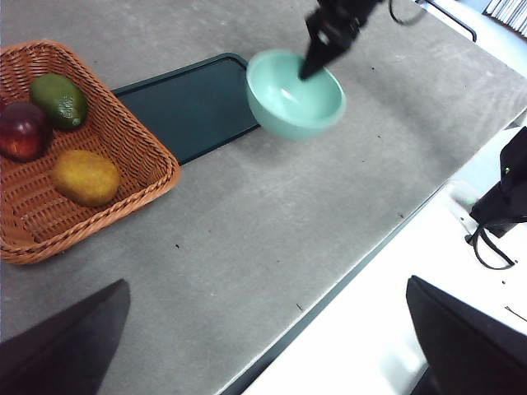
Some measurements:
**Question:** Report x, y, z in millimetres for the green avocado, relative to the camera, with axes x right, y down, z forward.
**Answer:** (-250, -115, 448)

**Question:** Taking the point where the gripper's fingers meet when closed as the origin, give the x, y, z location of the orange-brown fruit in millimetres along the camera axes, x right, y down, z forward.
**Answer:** (-199, -53, 278)

